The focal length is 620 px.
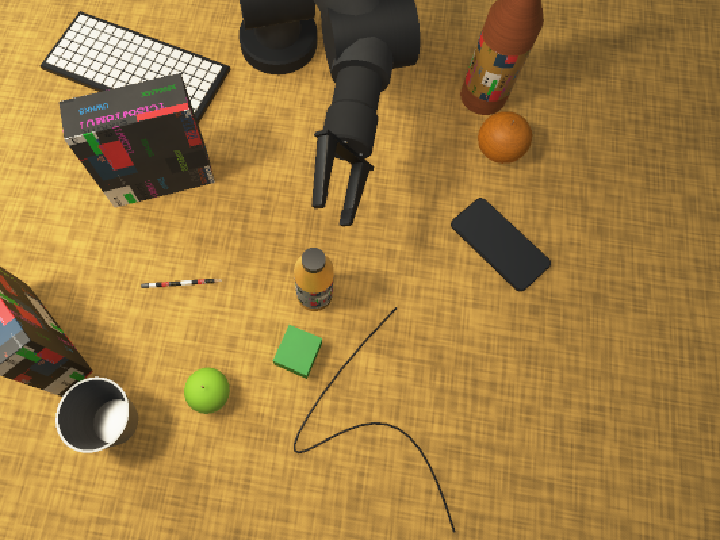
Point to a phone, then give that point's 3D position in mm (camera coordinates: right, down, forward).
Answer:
[501,244], at (210, -40, 944)

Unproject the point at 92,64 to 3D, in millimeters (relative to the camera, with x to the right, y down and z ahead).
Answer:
(-454, -350, 997)

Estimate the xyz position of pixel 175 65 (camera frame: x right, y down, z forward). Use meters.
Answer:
(-0.314, -0.347, 1.009)

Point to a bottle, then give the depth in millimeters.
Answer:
[508,37], 850 millimeters

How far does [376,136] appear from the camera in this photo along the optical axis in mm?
1002

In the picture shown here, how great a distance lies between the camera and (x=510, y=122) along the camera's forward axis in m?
0.937

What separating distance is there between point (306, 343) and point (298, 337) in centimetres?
1.4

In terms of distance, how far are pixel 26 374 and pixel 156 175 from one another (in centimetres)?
33.0

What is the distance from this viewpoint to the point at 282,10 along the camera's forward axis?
908 mm

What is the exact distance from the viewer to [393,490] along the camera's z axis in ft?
2.723

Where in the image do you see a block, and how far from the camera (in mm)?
[298, 351], 849 mm

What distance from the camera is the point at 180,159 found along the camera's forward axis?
0.862m

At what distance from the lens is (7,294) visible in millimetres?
716

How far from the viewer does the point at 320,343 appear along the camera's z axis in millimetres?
855

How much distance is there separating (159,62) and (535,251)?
68.4 centimetres

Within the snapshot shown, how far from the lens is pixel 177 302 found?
0.891 m
